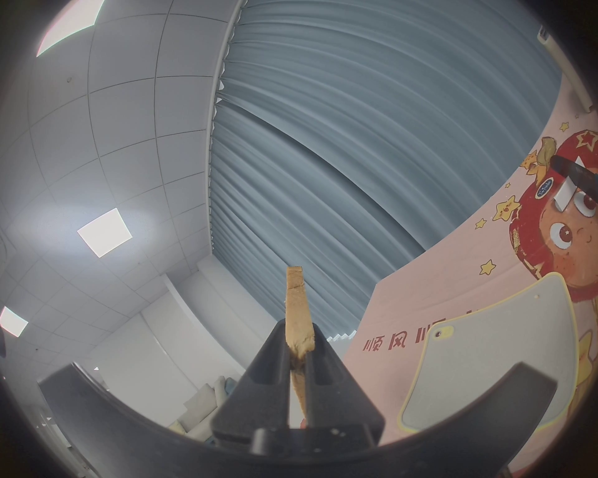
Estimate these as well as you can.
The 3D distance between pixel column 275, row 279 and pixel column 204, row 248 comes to 6.5 feet.
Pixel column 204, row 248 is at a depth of 10.4 feet.
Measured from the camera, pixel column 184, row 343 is 8.0 feet away.
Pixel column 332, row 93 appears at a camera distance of 2.4 feet.
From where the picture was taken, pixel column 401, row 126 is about 2.1 feet away.
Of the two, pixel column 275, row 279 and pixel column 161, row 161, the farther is pixel column 275, row 279.
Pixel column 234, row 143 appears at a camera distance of 4.7 feet.
